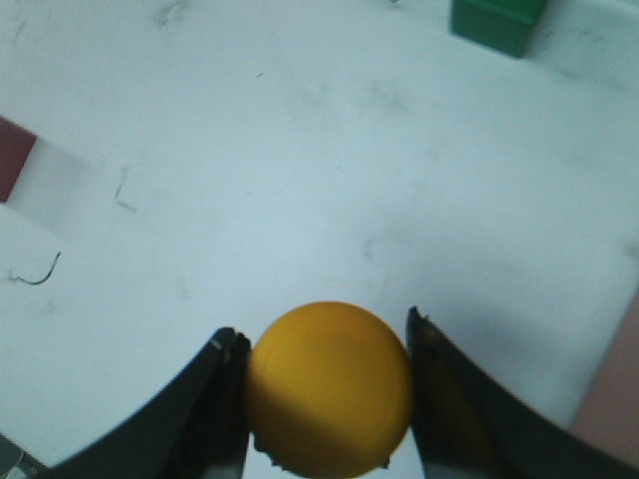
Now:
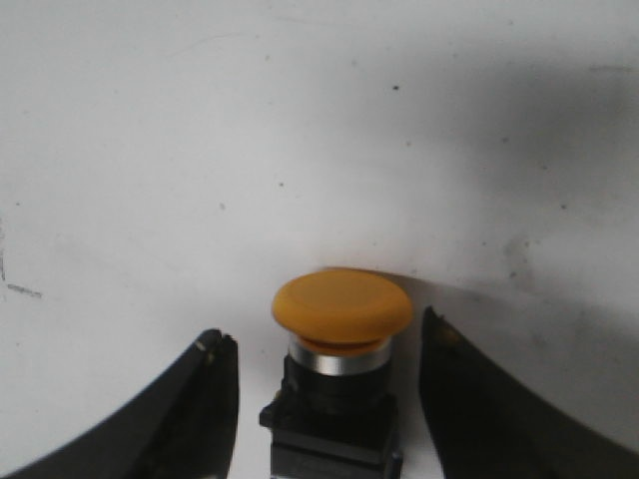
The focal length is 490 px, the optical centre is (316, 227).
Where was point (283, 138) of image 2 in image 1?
[285, 173]
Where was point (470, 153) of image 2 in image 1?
[358, 201]
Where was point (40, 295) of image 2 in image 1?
[134, 211]
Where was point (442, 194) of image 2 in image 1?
[343, 215]
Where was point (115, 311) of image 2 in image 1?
[173, 230]
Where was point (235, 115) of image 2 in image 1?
[268, 157]
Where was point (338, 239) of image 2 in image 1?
[295, 222]
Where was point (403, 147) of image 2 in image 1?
[334, 191]
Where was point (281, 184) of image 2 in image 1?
[278, 192]
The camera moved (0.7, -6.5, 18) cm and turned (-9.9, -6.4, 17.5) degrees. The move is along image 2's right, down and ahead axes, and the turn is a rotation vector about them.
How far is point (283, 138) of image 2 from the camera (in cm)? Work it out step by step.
In image 1: (285, 173)
Lens distortion: small
Without the rotation = (285, 173) rotated by (9.9, 6.4, -17.5) degrees = (311, 90)
Shift in y = 90 − 138 = -48 px
Pixels from centre = 90 − 227 = -137 px
Depth = (focal length × move down − pixels from centre × move ahead) / shift = (490 × (-6.5) − (-137) × 18) / (-48) = (-3185 − (-2466)) / (-48) = -719 / (-48) = 15.0 cm
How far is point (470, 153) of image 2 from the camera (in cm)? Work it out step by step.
In image 1: (358, 201)
Lens distortion: small
Without the rotation = (358, 201) rotated by (9.9, 6.4, -17.5) degrees = (392, 94)
Shift in x = 392 − 470 = -78 px
Pixels from centre = 392 − 316 = 76 px
Depth = (focal length × move right − pixels from centre × move ahead) / shift = (490 × 0.7 − 76 × 18) / (-78) = (343 − 1368) / (-78) = -1025 / (-78) = 13.1 cm
